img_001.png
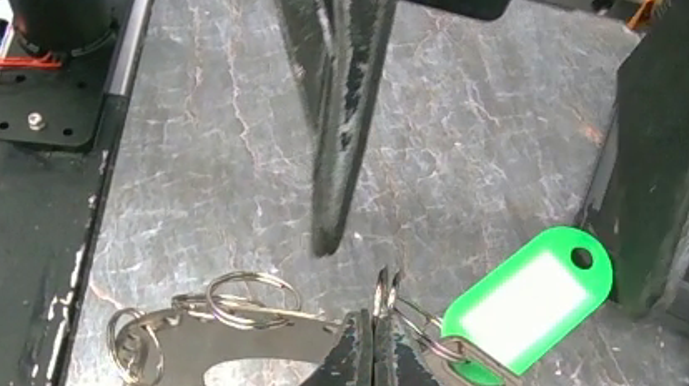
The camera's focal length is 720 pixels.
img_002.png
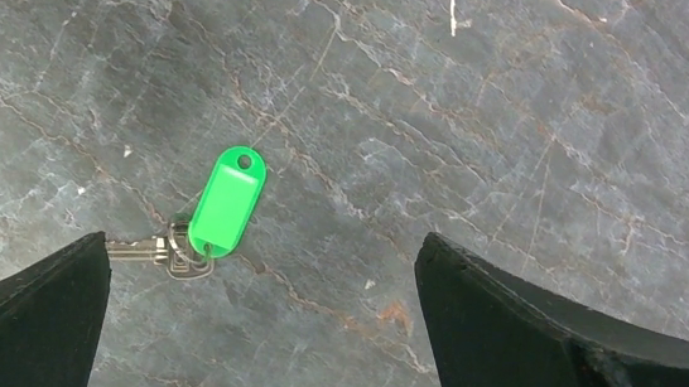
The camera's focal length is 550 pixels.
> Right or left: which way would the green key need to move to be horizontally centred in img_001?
left
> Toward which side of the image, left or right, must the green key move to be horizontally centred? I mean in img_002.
right
